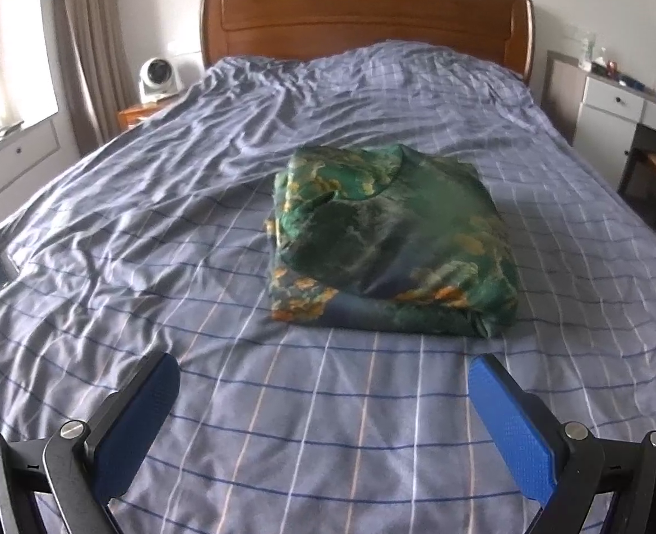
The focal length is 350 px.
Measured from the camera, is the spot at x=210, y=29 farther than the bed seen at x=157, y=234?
Yes.
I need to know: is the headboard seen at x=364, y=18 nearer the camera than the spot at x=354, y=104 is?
No.
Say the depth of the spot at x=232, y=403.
28.8 cm.
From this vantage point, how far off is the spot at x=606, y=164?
132.5 cm.
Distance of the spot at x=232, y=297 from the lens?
37.6 cm.
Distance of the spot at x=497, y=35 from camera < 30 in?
No.
